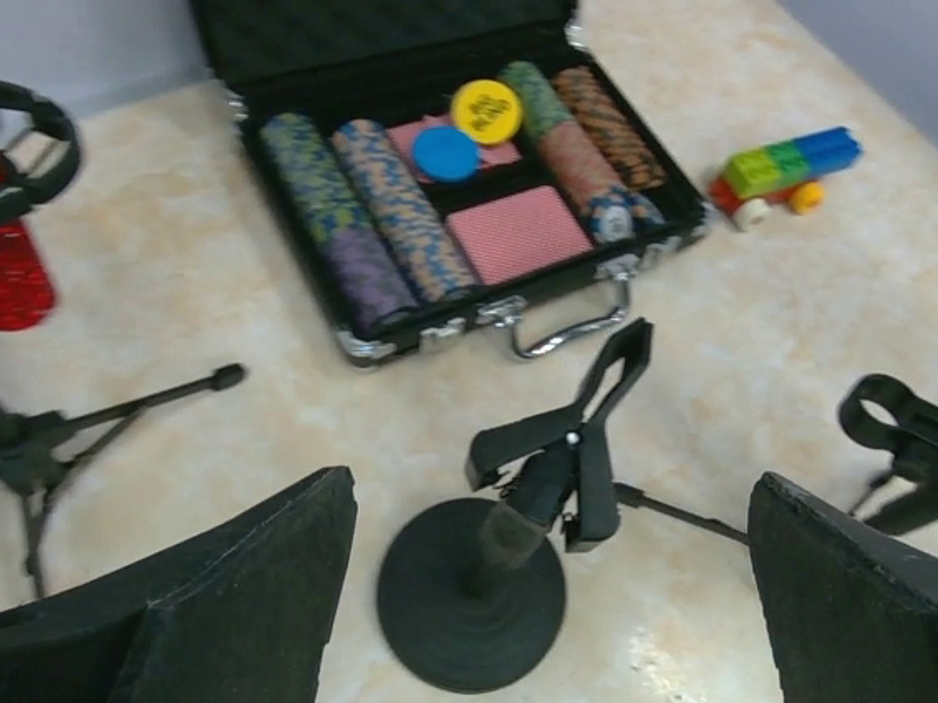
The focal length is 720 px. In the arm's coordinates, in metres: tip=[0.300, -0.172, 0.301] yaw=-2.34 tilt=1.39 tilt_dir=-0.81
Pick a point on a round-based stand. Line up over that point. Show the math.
Round-based stand: pixel (471, 639)
Going straight down, the gripper lands at: (450, 681)
Error right in the picture ≈ 0.010 m
Error up in the picture ≈ 0.022 m
Picture right, in the arm's axes = (cos(yaw), sin(yaw)) = (cos(-2.34), sin(-2.34)) = (-0.696, -0.718)
Picture up, in the arm's axes = (-sin(yaw), cos(yaw)) = (0.718, -0.696)
Move = error right × picture right + error up × picture up = 0.010 × (-0.696, -0.718) + 0.022 × (0.718, -0.696) = (0.009, -0.022) m
New position = tip + move = (0.300, -0.172) + (0.009, -0.022) = (0.309, -0.194) m
Distance to move = √(0.009² + (-0.022)²) = 0.024 m
Lined up already (within 0.02 m)? 0.024 ≥ 0.02, so no
